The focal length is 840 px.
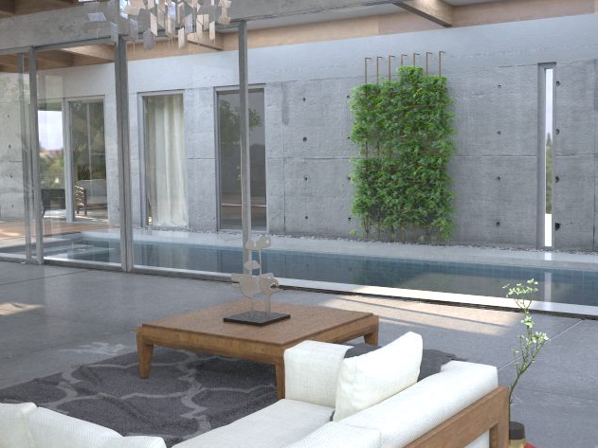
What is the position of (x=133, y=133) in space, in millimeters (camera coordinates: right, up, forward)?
(-1906, 1047, 9681)

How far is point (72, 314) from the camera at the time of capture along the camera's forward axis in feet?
24.0

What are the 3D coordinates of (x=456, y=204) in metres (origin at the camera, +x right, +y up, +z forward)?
(2.23, 0.28, 11.91)

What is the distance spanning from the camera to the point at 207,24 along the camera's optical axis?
14.7 feet

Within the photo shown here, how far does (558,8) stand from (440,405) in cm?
916

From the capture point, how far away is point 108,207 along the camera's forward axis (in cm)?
1002

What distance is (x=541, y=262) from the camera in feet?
33.6

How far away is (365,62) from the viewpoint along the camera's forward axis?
1238cm

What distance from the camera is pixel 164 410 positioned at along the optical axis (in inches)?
179

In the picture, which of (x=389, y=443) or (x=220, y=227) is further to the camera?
(x=220, y=227)

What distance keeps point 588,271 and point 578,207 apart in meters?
1.43

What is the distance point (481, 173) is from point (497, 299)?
4.25 metres

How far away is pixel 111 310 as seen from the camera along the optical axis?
7512 millimetres

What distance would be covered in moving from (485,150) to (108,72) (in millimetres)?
5172

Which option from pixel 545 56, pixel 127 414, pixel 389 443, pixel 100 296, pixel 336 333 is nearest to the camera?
pixel 389 443

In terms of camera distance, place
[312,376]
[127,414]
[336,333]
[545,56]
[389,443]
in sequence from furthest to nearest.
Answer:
[545,56], [336,333], [127,414], [312,376], [389,443]

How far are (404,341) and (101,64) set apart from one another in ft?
24.8

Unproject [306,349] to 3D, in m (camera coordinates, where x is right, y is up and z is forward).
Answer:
(0.03, -0.56, 3.76)

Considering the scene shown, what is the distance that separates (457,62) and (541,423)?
8.23 m

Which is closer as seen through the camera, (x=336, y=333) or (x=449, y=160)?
(x=336, y=333)

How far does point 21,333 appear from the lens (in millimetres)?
6589

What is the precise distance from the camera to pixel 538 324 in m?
6.60

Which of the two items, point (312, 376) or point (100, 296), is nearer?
point (312, 376)
